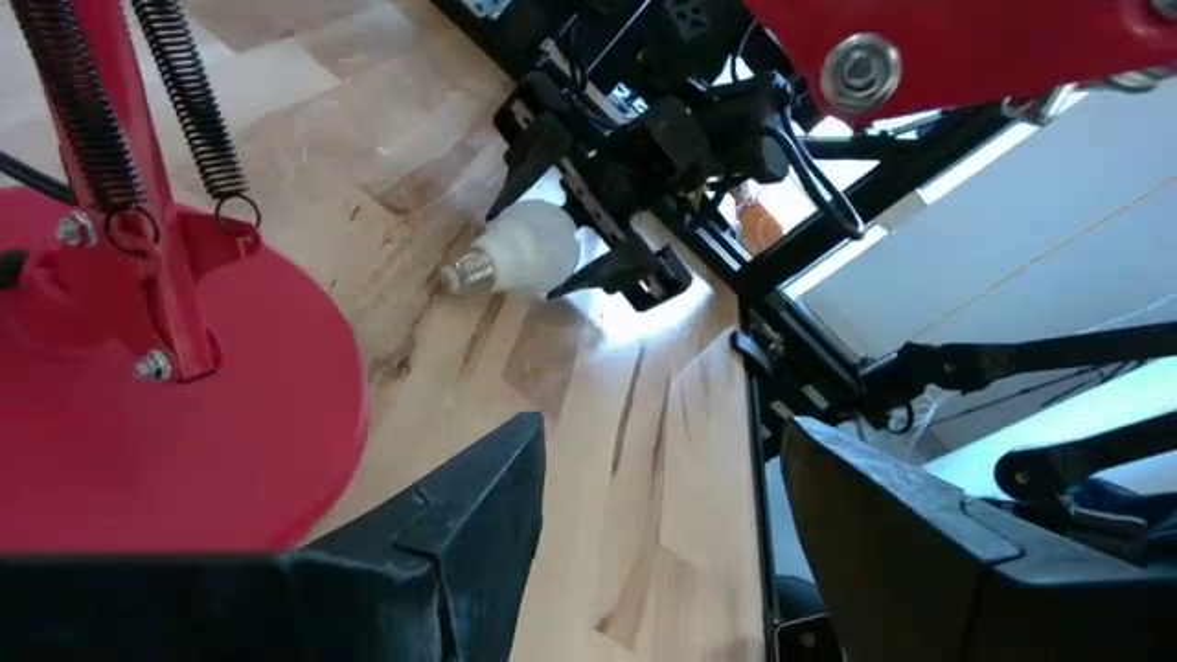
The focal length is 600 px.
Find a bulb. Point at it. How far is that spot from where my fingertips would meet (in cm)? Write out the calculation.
Where the fingertips would meet: at (649, 442), depth ≈ 11.0 cm
Bulb: at (525, 254), depth ≈ 36.5 cm
Ahead = object depth - fingertip depth = 36.5 - 11.0 = 25.5 cm
Right of the fingertips ≈ -5.2 cm
Down from the fingertips ≈ -7.0 cm
Straight-line distance = √(ahead² + right² + down²) = √(25.5² + (-5.2)² + (-7.0)²) = 26.9 cm
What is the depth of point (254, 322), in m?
0.22
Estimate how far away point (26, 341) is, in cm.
16.5
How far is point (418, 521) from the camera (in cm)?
6.5
